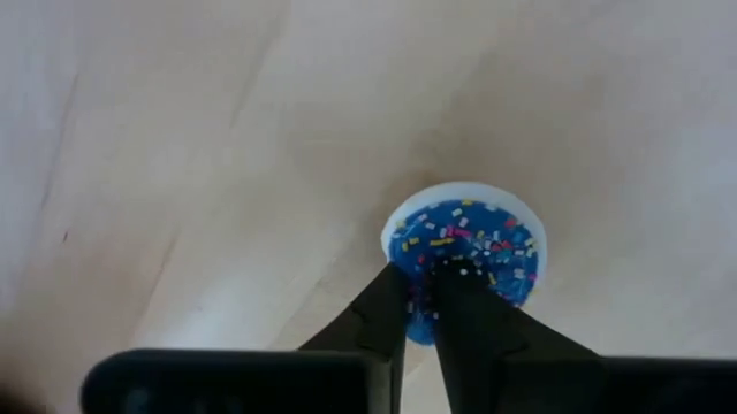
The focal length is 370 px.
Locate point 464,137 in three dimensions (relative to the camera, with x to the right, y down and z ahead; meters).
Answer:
(0.025, -0.020, 0.101)

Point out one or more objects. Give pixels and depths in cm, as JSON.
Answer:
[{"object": "blue sprinkled donut", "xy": [478, 235], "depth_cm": 9.5}]

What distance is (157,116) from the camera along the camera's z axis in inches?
4.26

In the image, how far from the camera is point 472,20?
0.295ft

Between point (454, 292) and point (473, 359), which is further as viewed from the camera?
point (454, 292)

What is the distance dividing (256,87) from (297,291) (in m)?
0.067

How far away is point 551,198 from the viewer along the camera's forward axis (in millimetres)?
105

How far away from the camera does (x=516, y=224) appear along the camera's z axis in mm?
94

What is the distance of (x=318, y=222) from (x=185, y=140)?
4.6cm

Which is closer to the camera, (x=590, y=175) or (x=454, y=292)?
(x=454, y=292)

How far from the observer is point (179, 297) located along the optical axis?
0.134m

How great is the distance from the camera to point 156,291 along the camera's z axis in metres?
0.134

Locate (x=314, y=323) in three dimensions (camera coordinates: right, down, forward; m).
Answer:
(-0.020, 0.040, 0.132)

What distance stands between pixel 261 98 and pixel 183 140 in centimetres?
2.9

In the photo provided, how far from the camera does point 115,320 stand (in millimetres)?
141

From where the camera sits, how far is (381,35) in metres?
0.093

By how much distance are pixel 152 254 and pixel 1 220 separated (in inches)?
2.14
